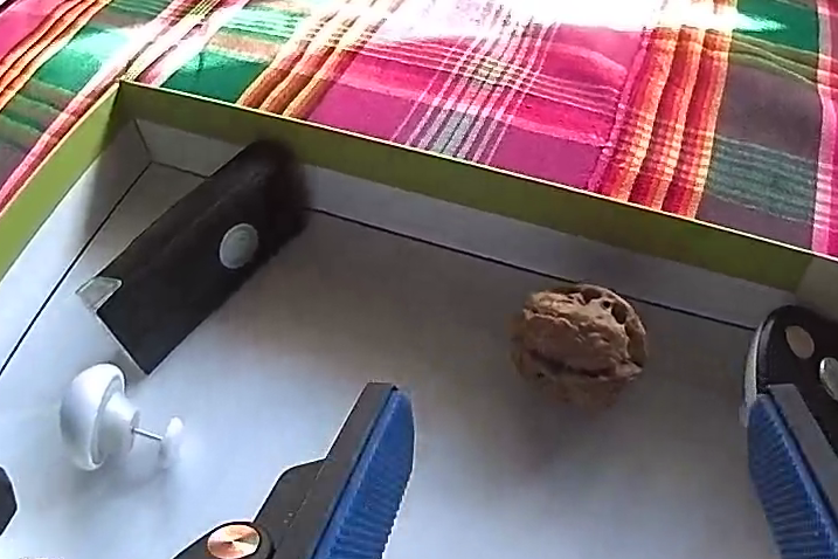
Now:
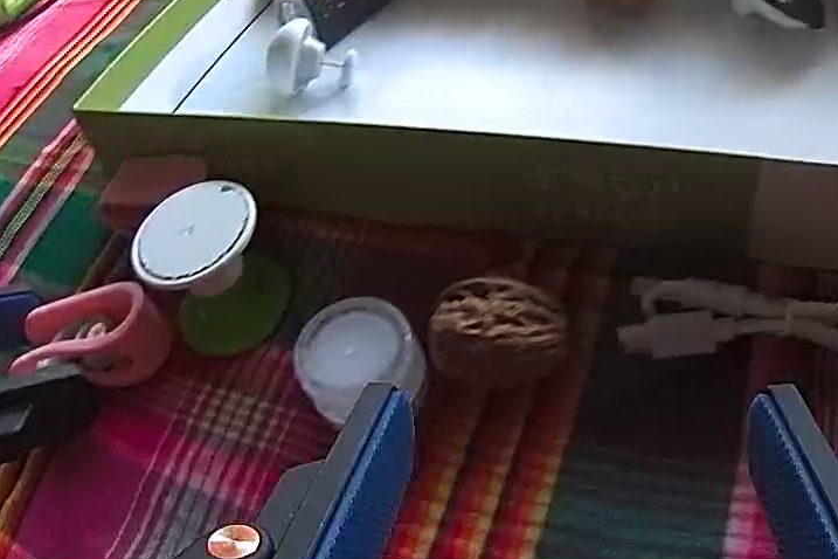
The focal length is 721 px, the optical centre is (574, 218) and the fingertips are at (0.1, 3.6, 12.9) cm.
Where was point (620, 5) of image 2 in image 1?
[570, 406]
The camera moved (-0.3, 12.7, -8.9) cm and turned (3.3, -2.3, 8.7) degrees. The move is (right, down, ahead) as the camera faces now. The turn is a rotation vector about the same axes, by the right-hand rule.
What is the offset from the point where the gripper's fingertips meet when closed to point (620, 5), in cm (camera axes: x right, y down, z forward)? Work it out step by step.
Match in image 1: (570, 406)
Lens distortion: small
Without the rotation = (570, 406) rotated by (-3.3, 2.3, -8.7) degrees = (631, 447)
Disparity in y = 447 − 5 = 442 px
Pixels from centre = 447 − 218 = 229 px
Depth = (focal length × move down − pixels from centre × move ahead) / disparity = (721 × 12.7 − 229 × (-8.9)) / 442 = (9156.7 − (-2038.1)) / 442 = 11194.8 / 442 = 25.3 cm
Right of the camera ≈ 1.7 cm
Down from the camera ≈ -7.7 cm
From the fingertips = (right, down, depth) − fingertips = (1.7, -7.7, 25.3) − (0.1, 3.6, 12.9) = (1.6, -11.3, 12.4) cm
If I closed now, would that point be between the fingertips? no
